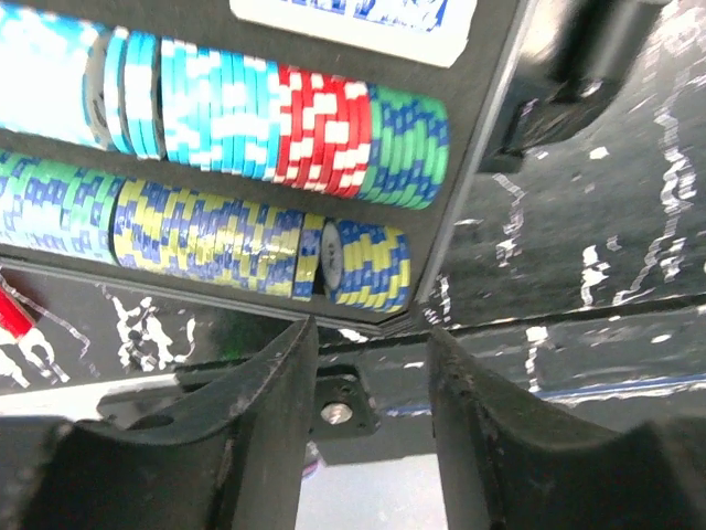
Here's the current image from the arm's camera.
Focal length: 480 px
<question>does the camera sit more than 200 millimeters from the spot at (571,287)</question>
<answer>Yes</answer>
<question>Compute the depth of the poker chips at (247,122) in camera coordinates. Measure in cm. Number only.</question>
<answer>14.7</answer>
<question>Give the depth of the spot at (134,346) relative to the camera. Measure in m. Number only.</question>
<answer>0.316</answer>
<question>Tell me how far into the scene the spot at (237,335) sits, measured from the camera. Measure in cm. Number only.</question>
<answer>30.2</answer>
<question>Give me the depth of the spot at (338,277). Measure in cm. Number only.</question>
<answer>19.0</answer>
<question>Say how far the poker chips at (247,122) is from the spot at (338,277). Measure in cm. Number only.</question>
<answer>7.0</answer>
